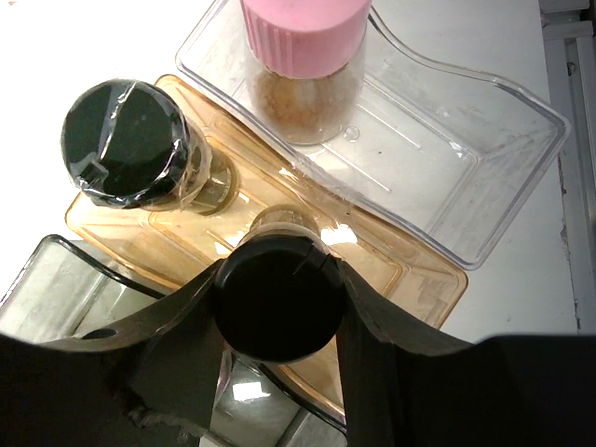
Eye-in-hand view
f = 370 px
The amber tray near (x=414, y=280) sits 7.8 inches from the camera.
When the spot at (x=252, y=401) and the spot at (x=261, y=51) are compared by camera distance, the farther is the spot at (x=252, y=401).
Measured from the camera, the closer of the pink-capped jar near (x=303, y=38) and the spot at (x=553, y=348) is the spot at (x=553, y=348).
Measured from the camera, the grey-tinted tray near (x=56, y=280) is 6.9 inches away.
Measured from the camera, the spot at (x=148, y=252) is 8.5 inches away.
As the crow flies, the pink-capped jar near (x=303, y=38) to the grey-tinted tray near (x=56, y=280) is 6.2 inches.
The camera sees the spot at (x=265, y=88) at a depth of 6.4 inches.
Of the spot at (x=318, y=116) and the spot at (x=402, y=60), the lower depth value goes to the spot at (x=318, y=116).
